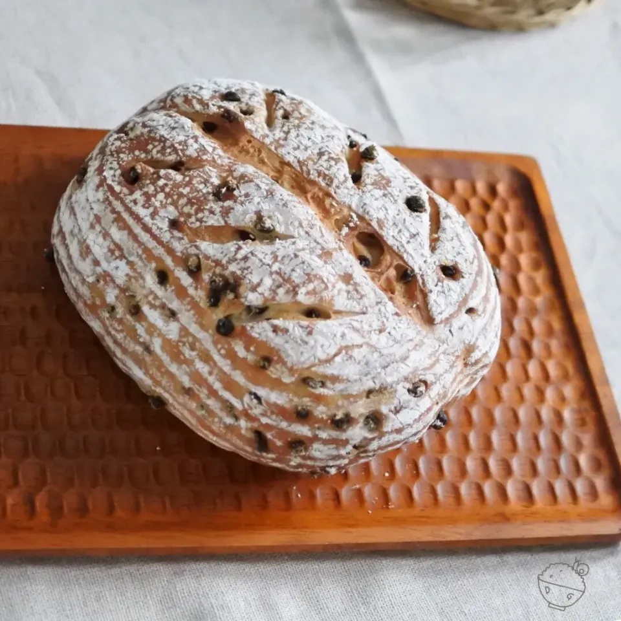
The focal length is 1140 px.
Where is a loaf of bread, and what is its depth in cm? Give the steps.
Pixel: (275, 277)
Endpoints: (84, 167), (472, 387)
Apparent size = √((472 − 84)² + (387 − 167)²) = 446 px
True size ≈ 18.5 cm
Distance = focal length × true size / apparent size = 1140 × 18.5 / 446 = 47.3 cm
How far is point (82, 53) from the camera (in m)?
0.653
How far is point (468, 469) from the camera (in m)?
0.521
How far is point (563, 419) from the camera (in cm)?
55.0
